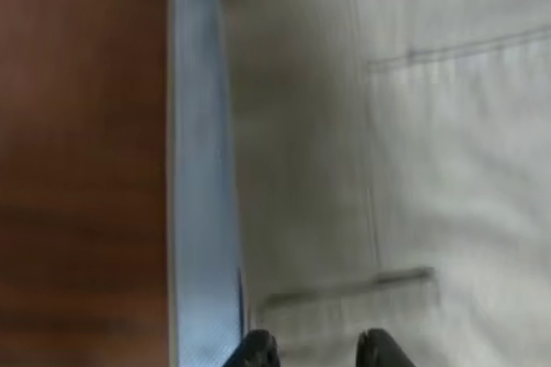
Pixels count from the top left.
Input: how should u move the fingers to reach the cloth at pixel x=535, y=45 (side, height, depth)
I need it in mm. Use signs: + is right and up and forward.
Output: (72, 32, 105)
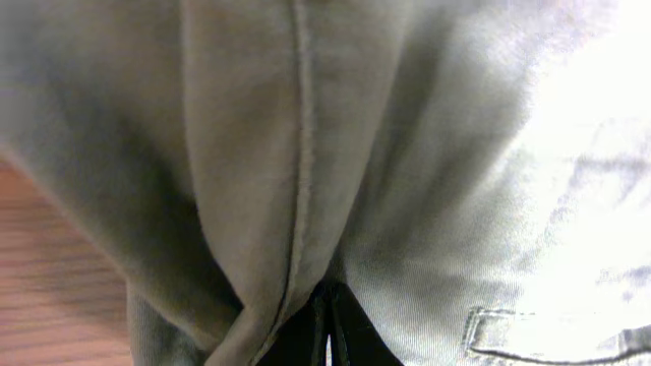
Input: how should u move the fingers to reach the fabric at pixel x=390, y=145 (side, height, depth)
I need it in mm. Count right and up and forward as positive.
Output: (20, 37, 28)
